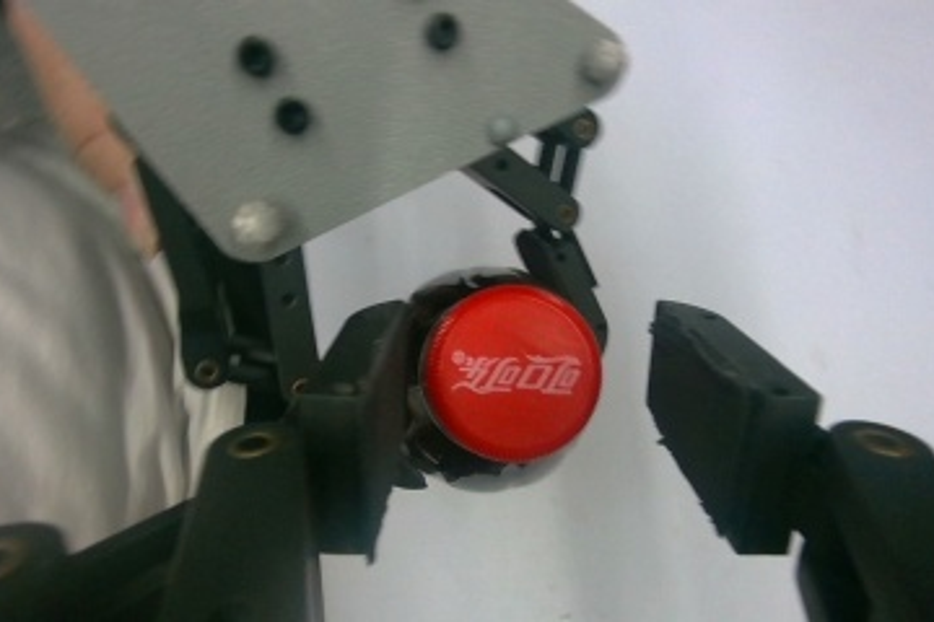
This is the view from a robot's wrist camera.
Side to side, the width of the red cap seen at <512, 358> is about 0.031m.
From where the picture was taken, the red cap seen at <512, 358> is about 0.096m away.
